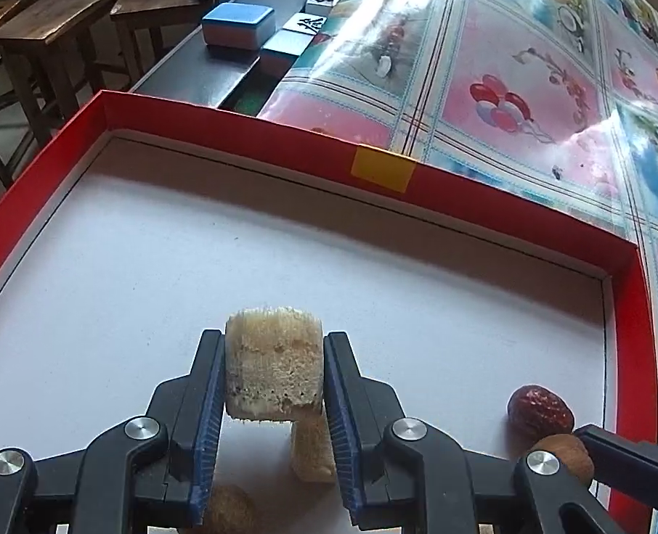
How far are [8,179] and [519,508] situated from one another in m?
1.421

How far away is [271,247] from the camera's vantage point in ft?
0.578

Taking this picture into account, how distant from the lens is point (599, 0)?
0.346 metres

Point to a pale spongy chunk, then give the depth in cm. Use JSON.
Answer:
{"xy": [272, 373], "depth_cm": 10.5}

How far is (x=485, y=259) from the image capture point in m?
0.187

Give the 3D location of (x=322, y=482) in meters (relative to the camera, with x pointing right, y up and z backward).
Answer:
(0.000, -0.068, -0.130)

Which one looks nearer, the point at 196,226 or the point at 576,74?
the point at 196,226

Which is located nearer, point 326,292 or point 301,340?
point 301,340

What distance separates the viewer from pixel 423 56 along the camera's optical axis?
24.2cm

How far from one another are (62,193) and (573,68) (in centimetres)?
35.3

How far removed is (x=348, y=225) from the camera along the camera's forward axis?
0.187m

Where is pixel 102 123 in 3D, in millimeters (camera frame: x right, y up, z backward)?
(-107, 68, -185)

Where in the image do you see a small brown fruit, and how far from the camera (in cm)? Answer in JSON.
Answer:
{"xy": [225, 518], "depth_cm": 10.2}

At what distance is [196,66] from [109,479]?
25.4 cm

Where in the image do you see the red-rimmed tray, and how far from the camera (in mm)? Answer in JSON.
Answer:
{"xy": [467, 206], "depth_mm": 182}

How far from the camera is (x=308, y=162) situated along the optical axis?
186mm

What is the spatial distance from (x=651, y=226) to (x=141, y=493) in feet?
0.937

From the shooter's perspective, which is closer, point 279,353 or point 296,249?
point 279,353

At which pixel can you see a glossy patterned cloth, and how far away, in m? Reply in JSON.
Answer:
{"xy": [554, 86], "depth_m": 0.269}

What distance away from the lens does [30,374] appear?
0.133 m

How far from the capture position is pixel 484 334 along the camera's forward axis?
0.168 meters
